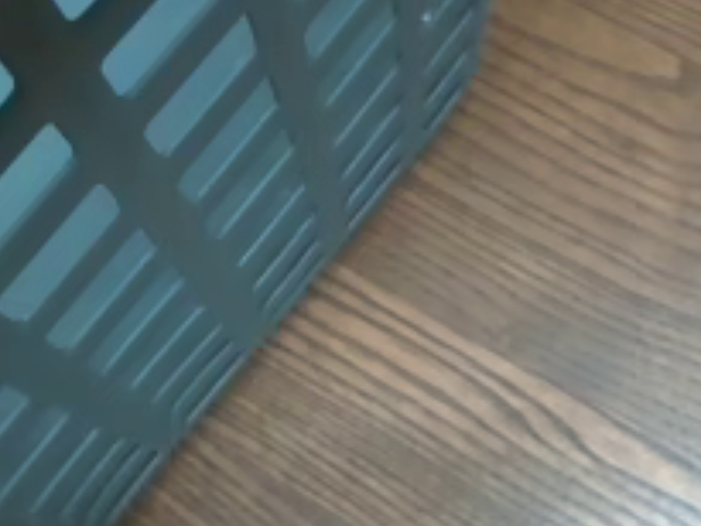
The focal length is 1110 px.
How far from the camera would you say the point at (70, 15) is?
Estimated at 0.152 m.
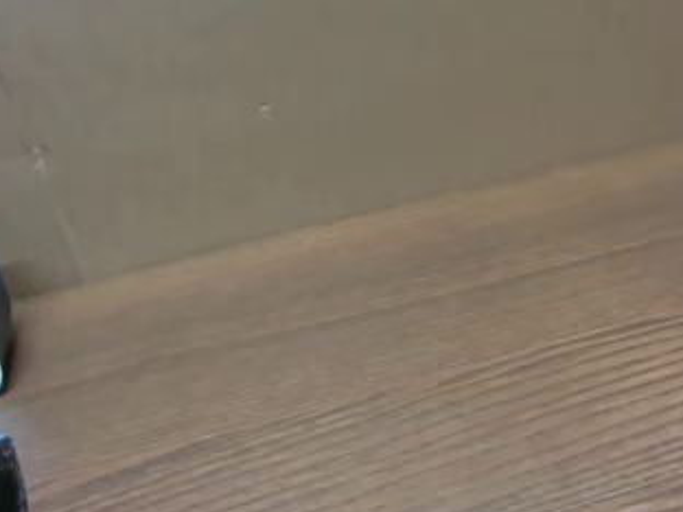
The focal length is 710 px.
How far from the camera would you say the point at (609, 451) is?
Estimated at 0.337 m.
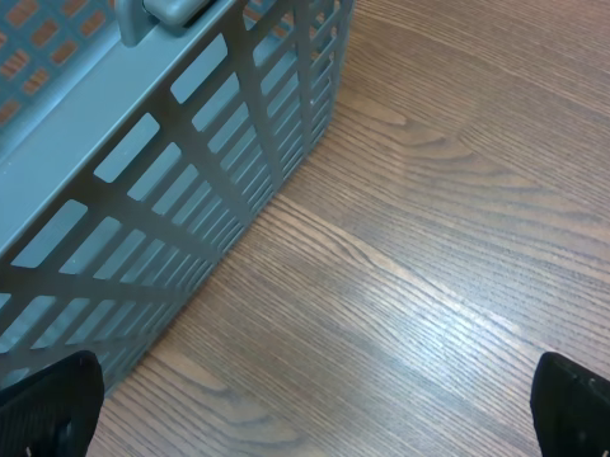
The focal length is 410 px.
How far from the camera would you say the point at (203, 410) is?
Estimated at 0.337 m.
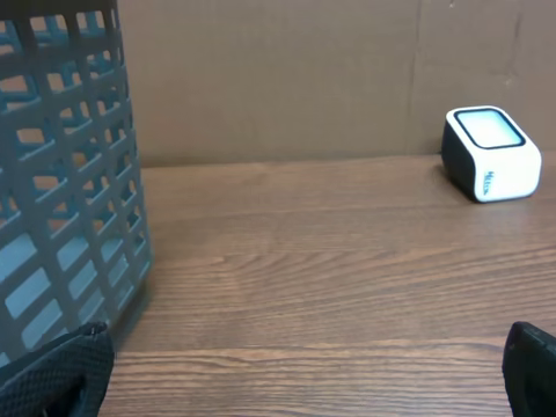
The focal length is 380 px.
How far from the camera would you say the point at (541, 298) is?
Estimated at 0.317 m.
